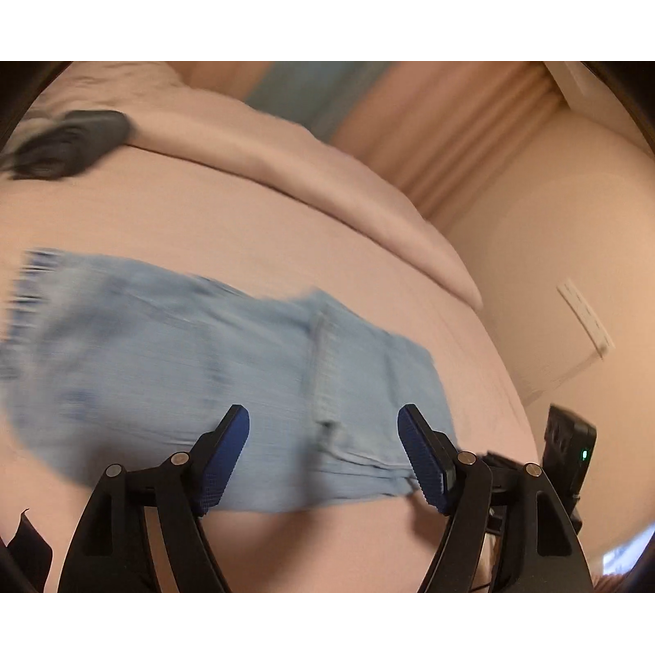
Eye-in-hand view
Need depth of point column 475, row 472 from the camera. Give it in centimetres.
About 6.1 centimetres

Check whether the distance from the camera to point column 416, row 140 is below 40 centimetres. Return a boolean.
False

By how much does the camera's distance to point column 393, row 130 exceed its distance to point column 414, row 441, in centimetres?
About 74.2 centimetres

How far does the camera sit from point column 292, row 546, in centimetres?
About 13.5 centimetres

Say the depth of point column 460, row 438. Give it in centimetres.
About 32.0 centimetres

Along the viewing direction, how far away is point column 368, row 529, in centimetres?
About 17.1 centimetres

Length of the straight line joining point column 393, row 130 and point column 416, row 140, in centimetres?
About 12.2 centimetres

